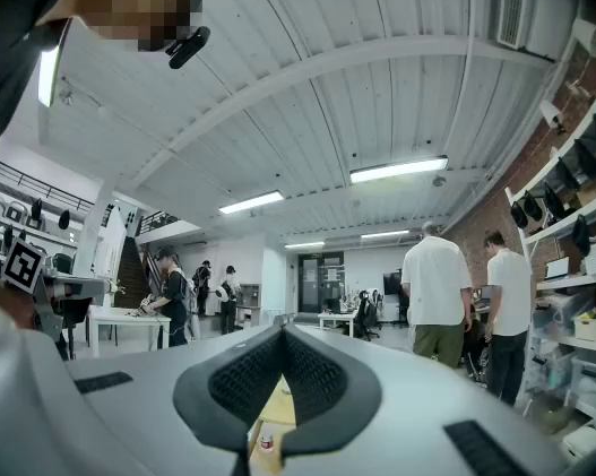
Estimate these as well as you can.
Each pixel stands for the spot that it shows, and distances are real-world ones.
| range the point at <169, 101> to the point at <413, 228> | 5.66 m |
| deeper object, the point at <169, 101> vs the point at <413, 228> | the point at <413, 228> |
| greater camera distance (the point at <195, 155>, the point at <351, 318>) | the point at <351, 318> |
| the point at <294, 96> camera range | 1.44 m |
